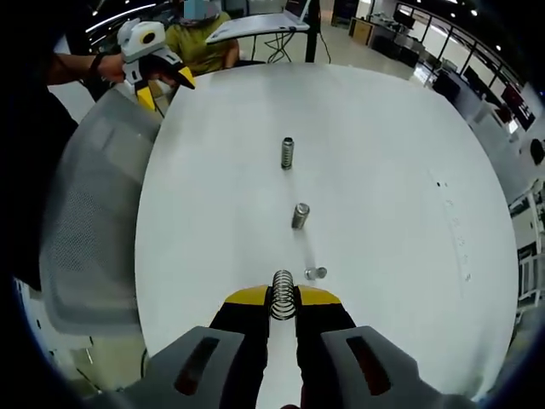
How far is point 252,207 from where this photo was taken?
24.8 cm

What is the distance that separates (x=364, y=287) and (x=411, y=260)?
9.7 cm

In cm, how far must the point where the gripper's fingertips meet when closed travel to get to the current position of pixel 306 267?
9.8

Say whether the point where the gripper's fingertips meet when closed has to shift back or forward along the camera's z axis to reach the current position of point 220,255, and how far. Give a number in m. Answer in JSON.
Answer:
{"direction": "forward", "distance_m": 0.096}

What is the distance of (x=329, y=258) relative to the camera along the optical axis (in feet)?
0.729

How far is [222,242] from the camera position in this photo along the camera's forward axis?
22.8cm

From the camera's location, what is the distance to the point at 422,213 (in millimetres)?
248

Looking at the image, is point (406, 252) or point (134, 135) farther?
point (134, 135)

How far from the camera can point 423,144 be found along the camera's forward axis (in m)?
0.317

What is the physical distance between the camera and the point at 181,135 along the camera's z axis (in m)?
0.305

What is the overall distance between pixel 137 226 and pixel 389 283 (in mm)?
404

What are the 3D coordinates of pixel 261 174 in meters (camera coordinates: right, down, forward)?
(-0.029, -0.051, 0.269)

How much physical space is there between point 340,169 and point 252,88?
0.297 meters

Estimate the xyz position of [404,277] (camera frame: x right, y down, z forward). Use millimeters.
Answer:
(185, 104, 209)

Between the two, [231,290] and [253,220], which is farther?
[253,220]

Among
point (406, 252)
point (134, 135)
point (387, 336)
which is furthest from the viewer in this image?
point (134, 135)

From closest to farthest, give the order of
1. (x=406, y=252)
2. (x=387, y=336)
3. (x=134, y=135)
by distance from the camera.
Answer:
(x=387, y=336) < (x=406, y=252) < (x=134, y=135)

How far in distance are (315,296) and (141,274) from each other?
0.263 m

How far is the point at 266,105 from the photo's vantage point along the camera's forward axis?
0.338 metres

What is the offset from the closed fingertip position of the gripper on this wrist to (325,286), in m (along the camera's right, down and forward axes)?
(0.054, 0.038, 0.083)

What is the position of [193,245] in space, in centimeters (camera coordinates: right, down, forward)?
(-11.9, 5.2, 22.5)

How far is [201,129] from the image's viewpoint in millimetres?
310

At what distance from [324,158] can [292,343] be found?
0.279m

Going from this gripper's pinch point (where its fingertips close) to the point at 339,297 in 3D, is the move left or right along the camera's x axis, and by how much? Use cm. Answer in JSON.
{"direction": "right", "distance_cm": 7.2}

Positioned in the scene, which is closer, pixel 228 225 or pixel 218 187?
pixel 228 225

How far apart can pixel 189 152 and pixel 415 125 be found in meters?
0.540

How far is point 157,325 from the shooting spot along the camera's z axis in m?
0.175
